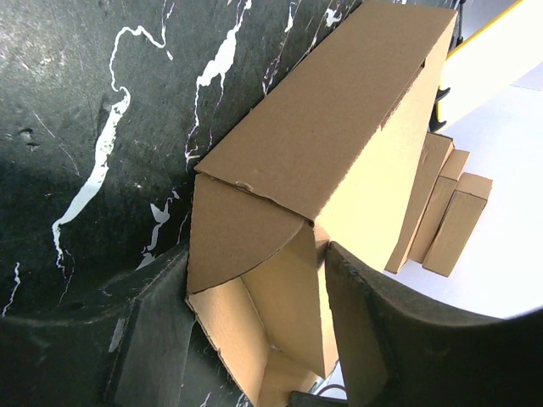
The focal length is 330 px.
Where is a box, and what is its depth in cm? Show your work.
Location: (453, 169)
Edge pixels: (413, 260), (461, 150)
Size in the image = √((461 - 413)² + (260 - 150)²) = 120 px
True size ≈ 23.1 cm
Depth = focal length × true size / size in the image = 330 × 23.1 / 120 = 63.5 cm
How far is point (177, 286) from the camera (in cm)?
10.9
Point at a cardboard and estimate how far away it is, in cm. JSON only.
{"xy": [468, 203], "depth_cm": 56.7}
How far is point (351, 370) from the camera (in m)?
0.099
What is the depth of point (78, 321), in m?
0.057
